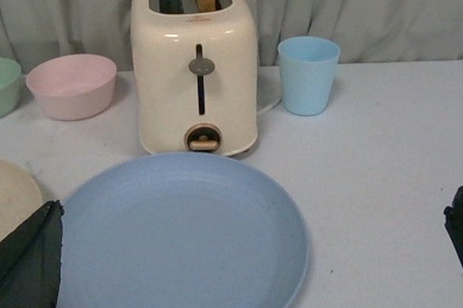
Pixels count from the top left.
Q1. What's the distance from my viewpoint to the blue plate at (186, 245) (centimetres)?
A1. ~42.5 cm.

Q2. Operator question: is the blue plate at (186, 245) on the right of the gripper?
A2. No.

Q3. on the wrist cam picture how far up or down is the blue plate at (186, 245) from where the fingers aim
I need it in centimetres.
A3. Down by 25.8 cm.

